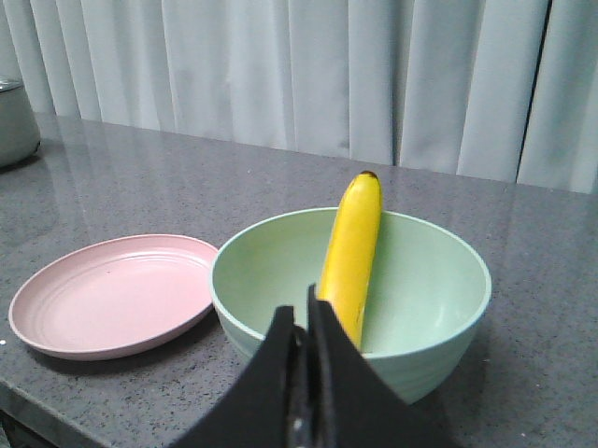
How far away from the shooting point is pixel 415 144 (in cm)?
79.4

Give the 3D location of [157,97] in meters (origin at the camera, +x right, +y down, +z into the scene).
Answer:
(-0.317, -0.265, 1.056)

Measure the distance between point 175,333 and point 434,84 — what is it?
568mm

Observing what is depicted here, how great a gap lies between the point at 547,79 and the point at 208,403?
0.616 metres

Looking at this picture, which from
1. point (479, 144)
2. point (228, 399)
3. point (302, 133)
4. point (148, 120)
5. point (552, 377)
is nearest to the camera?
point (228, 399)

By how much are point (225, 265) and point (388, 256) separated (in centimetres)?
15.1

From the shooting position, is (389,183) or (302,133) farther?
(302,133)

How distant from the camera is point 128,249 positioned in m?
0.531

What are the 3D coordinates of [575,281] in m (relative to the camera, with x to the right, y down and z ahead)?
(0.289, 0.071, 0.481)

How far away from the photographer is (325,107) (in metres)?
0.845

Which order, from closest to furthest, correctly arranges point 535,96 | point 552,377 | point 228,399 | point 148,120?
1. point 228,399
2. point 552,377
3. point 535,96
4. point 148,120

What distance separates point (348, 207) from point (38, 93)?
120.7 cm

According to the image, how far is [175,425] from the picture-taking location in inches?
12.97

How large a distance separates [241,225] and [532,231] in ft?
1.222

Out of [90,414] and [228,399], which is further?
[90,414]

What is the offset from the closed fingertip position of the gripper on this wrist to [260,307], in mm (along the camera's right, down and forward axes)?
(-33, 47, 271)

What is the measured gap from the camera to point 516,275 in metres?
0.493

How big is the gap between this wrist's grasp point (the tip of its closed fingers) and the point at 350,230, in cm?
27.3

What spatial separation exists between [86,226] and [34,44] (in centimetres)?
84.6

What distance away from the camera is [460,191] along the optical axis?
0.709 meters

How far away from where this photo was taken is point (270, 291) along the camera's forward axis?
403 millimetres

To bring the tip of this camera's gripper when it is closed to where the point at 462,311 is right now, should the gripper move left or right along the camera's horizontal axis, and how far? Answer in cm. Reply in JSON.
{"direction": "right", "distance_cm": 11.7}

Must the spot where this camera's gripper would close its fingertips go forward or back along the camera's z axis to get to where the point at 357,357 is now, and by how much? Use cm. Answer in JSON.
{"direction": "back", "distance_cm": 3.0}

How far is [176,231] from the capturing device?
0.607m

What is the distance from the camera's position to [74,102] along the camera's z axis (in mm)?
1222

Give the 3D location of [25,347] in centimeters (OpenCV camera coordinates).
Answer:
(-23.7, 11.8, 40.8)

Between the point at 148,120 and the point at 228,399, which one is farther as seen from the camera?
the point at 148,120
